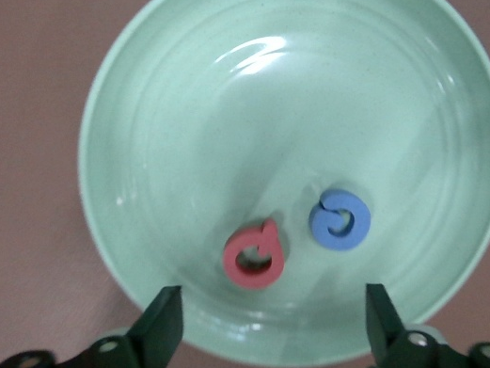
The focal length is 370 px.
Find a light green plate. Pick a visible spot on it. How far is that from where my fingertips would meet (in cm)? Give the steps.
Where the fingertips would meet: pixel (273, 295), depth ≈ 16.4 cm
Light green plate: pixel (292, 72), depth ≈ 17.7 cm
Forward = object depth - fingertip depth = 17.7 - 16.4 = 1.3 cm
Right of the fingertips ≈ 0.8 cm
Down from the fingertips ≈ -10.4 cm
Total distance = √(forward² + right² + down²) = √(1.3² + 0.8² + (-10.4)²) = 10.5 cm
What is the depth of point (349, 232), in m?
0.19
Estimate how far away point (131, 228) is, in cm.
17.4
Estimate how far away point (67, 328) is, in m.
0.20
